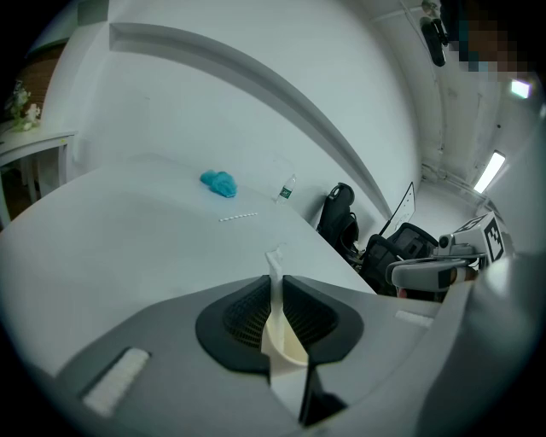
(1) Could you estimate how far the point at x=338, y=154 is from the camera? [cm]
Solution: approx. 113.1 cm
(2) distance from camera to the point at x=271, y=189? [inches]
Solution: approx. 41.3 in
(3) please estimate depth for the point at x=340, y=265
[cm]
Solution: approx. 47.4 cm
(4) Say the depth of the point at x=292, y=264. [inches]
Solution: approx. 13.3 in
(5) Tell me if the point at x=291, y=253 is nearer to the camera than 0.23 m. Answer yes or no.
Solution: no
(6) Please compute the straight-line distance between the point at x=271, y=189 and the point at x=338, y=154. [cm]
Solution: approx. 76.5 cm
